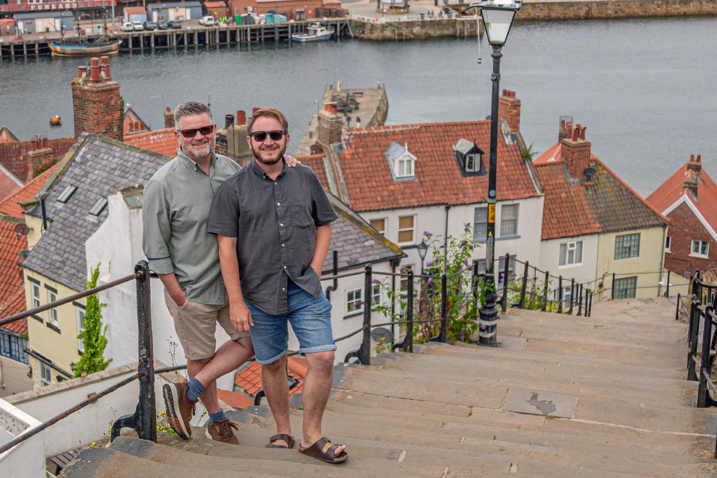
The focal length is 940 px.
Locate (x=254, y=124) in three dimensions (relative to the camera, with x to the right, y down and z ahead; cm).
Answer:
(-62, -68, 563)

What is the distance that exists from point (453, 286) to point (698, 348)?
3.17m

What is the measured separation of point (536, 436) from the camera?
705cm

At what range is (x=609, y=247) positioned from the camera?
108 ft

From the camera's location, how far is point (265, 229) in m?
5.68

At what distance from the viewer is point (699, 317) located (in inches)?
405

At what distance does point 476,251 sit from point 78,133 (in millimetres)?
12544

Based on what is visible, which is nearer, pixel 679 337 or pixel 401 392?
pixel 401 392

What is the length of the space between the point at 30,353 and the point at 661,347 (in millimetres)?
13423

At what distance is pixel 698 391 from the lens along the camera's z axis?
8.48 m

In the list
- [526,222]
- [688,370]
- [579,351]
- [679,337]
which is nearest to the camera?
[688,370]

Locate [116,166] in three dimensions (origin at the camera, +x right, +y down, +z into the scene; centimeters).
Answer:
(-501, -150, 1972)

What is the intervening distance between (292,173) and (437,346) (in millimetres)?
5719

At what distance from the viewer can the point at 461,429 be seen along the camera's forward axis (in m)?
7.25

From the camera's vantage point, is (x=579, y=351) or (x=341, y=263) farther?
(x=341, y=263)

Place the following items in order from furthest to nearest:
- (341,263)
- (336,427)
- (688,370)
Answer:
(341,263), (688,370), (336,427)

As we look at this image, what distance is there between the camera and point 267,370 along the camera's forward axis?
20.1 ft

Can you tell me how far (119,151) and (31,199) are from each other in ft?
7.63

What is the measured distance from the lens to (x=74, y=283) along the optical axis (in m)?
18.5

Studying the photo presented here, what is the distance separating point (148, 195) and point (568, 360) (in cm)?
629

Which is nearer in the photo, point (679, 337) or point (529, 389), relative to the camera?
point (529, 389)

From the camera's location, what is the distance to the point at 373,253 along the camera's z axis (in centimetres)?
2029

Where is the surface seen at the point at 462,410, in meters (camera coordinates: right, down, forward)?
(0.87, 1.43, 7.97)
